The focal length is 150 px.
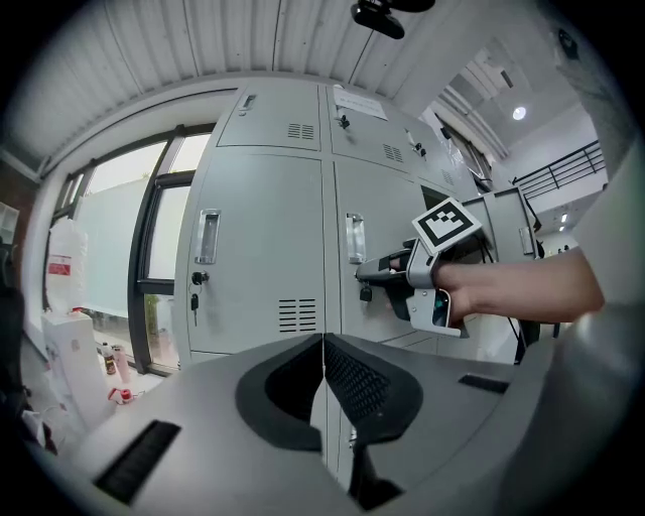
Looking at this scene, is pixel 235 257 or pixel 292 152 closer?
pixel 235 257

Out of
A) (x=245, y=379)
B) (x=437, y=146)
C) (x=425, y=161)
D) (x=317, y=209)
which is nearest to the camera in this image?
(x=245, y=379)

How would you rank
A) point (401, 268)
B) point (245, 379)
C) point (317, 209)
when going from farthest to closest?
point (317, 209) > point (401, 268) > point (245, 379)

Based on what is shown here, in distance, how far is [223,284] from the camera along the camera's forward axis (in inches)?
9.58

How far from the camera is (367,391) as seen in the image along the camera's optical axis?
2.42 inches

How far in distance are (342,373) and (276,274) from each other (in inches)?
8.47

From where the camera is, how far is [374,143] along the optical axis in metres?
0.392

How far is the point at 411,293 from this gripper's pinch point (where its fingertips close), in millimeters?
149

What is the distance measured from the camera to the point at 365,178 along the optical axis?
1.155 feet

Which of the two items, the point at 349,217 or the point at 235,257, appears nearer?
the point at 235,257

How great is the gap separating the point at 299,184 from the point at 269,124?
22.5 centimetres

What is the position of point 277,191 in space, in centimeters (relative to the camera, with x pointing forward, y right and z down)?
(29.4, -9.2, -14.1)

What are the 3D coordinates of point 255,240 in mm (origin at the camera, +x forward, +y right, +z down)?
(269, -124, -36)

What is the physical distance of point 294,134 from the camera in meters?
0.329

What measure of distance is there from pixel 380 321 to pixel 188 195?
1.605 ft

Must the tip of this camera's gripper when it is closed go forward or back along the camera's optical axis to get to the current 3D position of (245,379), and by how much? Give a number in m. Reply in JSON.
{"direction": "back", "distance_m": 0.059}

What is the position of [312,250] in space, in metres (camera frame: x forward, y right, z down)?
(0.292, -0.018, -0.018)

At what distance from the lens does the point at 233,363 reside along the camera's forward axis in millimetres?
62

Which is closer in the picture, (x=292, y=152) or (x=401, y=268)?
(x=401, y=268)

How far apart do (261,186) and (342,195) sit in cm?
17.6

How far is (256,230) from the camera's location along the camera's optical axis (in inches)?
10.71

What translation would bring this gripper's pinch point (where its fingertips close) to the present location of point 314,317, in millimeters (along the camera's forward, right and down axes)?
(164, -22, 55)

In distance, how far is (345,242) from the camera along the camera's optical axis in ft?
1.017

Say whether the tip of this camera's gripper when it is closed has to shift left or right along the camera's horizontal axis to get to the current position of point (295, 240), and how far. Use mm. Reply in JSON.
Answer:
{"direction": "left", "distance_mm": 59}

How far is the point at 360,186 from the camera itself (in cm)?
34.3

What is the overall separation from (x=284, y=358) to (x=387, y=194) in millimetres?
412

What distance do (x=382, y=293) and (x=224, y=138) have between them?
21.04 inches
